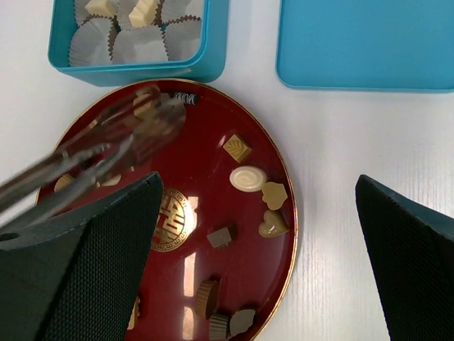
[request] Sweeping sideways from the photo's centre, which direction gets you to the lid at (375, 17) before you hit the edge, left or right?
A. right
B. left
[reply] A
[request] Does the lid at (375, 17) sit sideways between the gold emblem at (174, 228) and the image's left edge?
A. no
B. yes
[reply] A
